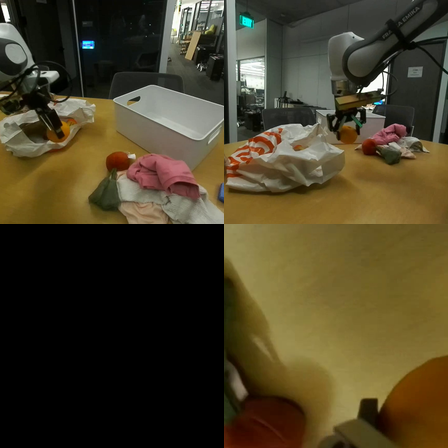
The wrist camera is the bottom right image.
In this picture, how far from the camera is the round red toy located at 266,430? Use meters. Roughly is fine.
Answer: 0.32 m
How far from the camera would you say point 361,417 is? Use meters. Roughly is fine.
Answer: 0.14 m
Camera-to-point 358,301 range? Use meters. Roughly is fine.
Answer: 0.29 m
What's the z-distance of point 331,292 from the camera? Use meters. Roughly is fine.
Answer: 0.29 m
